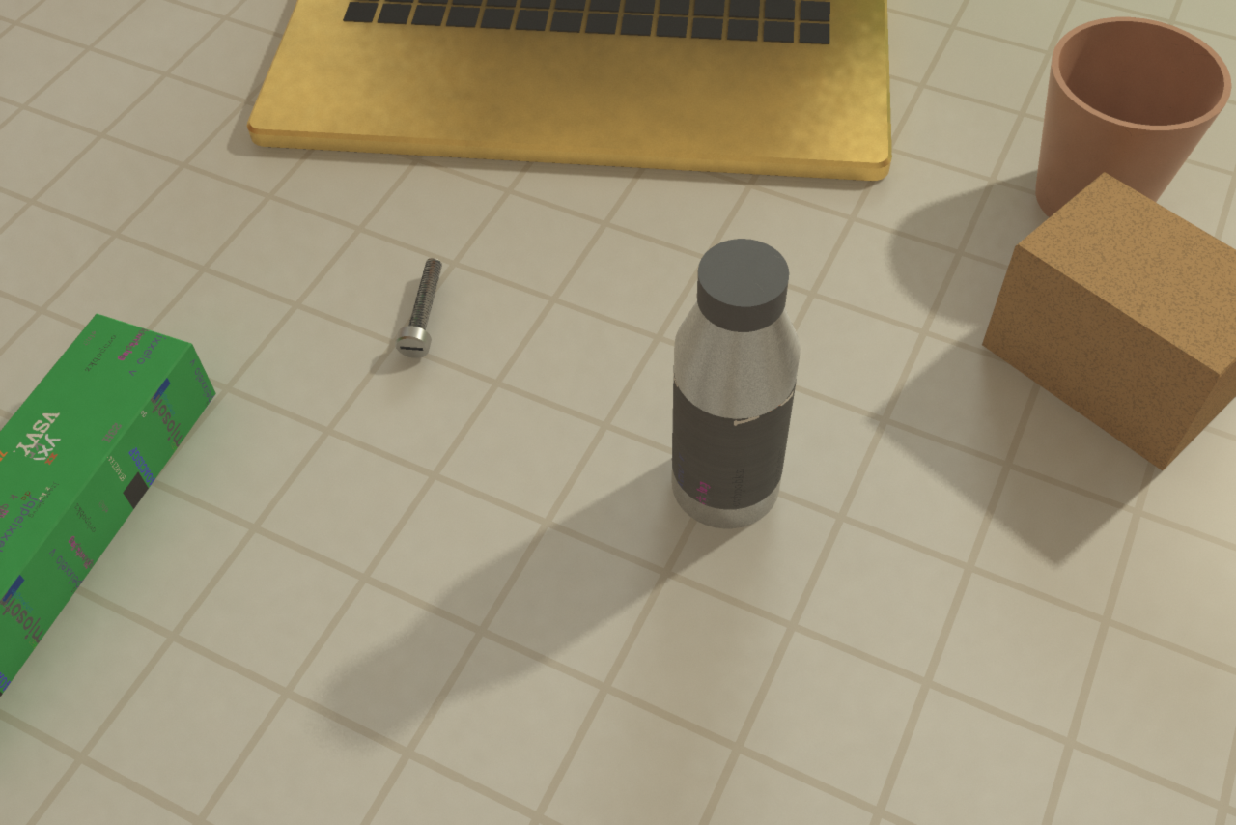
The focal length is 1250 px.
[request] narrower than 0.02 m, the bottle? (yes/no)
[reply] no
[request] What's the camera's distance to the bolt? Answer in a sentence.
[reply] From the lens, the bolt is about 0.55 m away.
